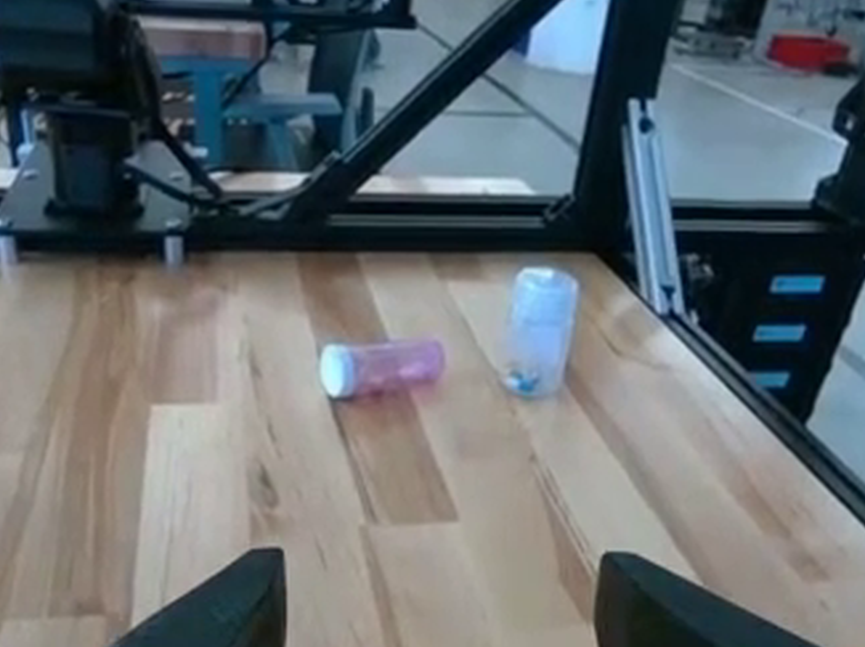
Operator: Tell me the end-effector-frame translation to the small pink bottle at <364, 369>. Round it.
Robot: Left by 0.02 metres / down by 0.06 metres / forward by 0.33 metres.
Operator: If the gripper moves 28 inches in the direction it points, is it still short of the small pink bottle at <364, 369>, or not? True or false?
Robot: False.
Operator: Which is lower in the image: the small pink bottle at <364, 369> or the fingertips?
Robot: The fingertips.
